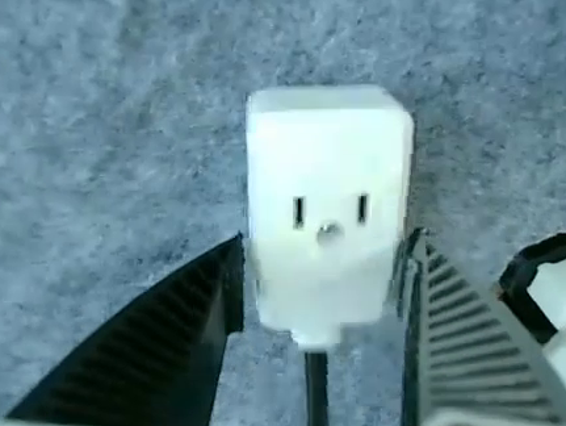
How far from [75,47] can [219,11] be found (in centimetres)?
2.7

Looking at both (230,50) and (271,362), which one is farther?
(271,362)

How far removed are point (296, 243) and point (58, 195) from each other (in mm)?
50

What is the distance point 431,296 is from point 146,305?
0.165 ft

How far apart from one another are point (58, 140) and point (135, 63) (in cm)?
2.2

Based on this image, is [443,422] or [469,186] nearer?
[443,422]

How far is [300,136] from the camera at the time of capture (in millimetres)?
106

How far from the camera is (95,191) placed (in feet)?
0.401

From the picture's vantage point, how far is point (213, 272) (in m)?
0.118

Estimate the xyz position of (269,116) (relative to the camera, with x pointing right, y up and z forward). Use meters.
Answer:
(-0.002, 0.017, 0.105)

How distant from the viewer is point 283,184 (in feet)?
0.363

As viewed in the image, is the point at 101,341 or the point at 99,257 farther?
the point at 99,257

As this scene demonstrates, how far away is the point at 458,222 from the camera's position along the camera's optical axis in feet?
0.470

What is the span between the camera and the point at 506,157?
0.135m

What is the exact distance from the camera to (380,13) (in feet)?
0.365

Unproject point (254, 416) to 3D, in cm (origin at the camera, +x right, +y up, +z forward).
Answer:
(-0.8, -5.7, 17.2)

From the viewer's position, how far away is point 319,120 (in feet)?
0.345
